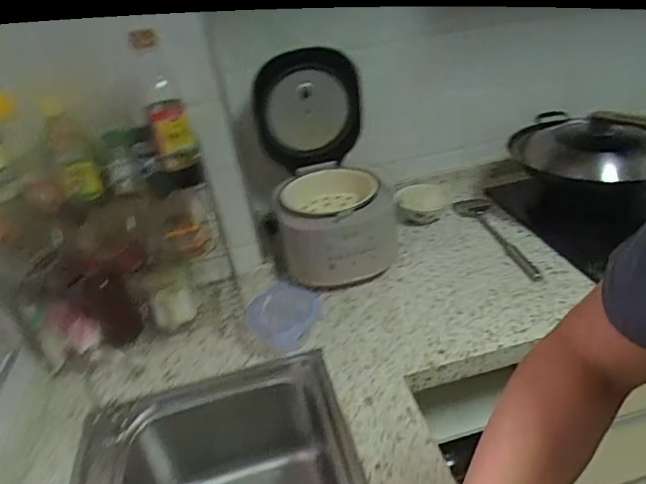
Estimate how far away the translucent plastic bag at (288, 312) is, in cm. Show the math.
Edges: (304, 288), (266, 344)
True size ≈ 12.7 cm
Size in pixels = √((304 - 266)² + (344 - 288)²) = 68 px
Focal length ≈ 460 px
Depth = focal length · true size / size in pixels = 460 · 12.7 / 68 = 85.9 cm
